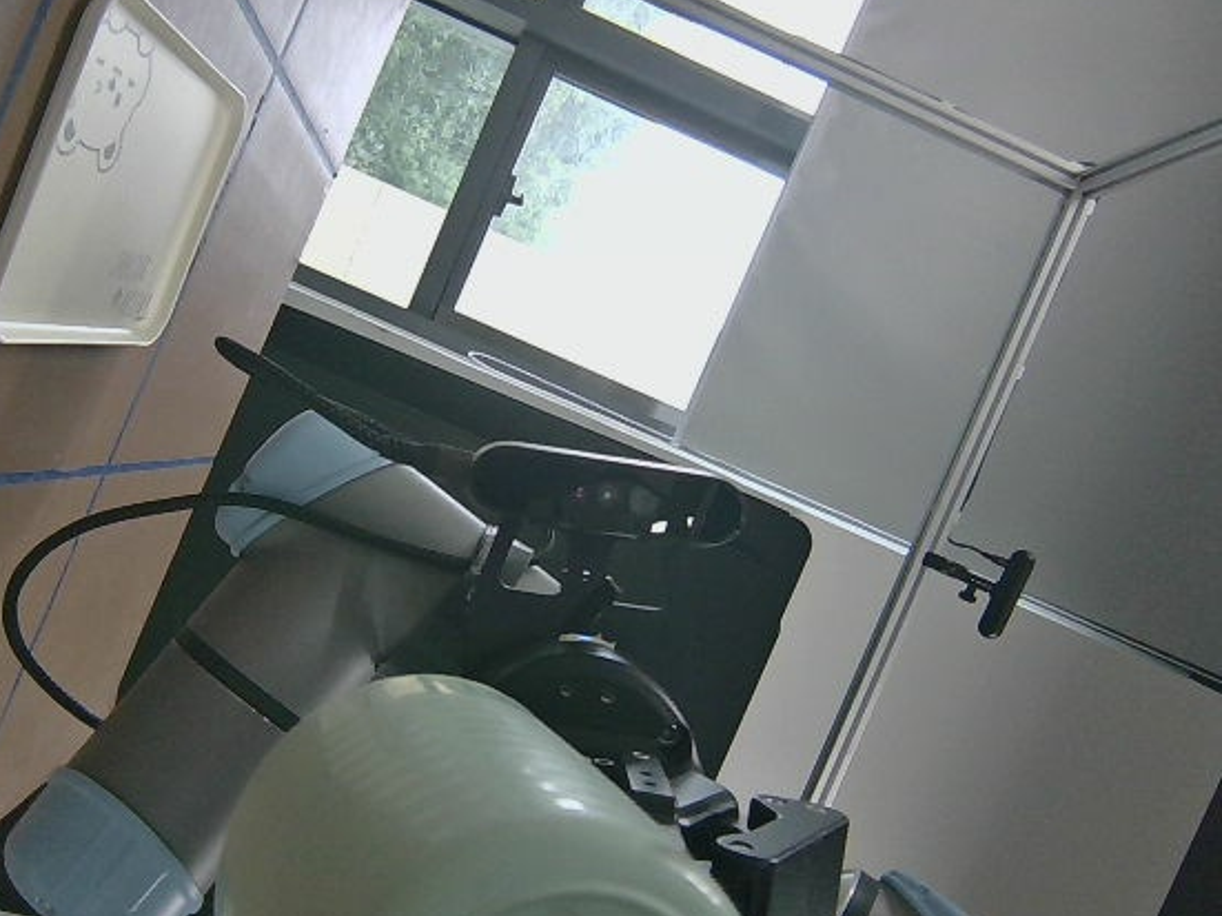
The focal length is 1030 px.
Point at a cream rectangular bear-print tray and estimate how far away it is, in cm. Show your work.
Position in the image: (140, 134)
Edges: (59, 342), (178, 31)
Size in pixels = sqrt((178 - 59)^2 + (342 - 31)^2) = 333 px
Actual size ≈ 22.5 cm
Depth = focal length * actual size / size in pixels = 1030 * 22.5 / 333 = 69.6 cm
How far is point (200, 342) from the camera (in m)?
1.063
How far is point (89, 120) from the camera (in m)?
0.635
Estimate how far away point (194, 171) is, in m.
0.841
